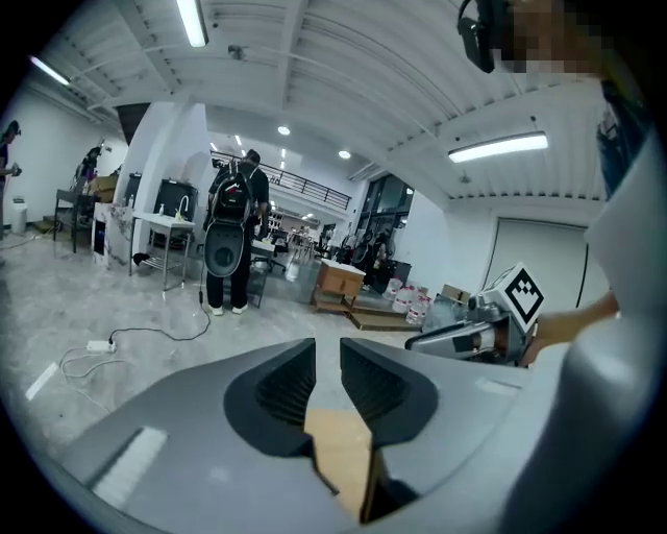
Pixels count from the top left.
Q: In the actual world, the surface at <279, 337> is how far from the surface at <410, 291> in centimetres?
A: Around 248 centimetres.
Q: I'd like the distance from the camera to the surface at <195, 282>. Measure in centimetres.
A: Around 181 centimetres.
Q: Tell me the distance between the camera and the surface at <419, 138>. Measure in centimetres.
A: Around 166 centimetres.
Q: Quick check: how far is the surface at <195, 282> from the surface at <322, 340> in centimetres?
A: Around 192 centimetres.
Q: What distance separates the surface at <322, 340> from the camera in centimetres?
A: Around 165 centimetres.
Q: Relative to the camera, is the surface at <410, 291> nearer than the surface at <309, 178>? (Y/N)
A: Y.
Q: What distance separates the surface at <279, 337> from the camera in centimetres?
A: Around 147 centimetres.
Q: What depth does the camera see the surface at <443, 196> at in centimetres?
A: Around 290 centimetres.
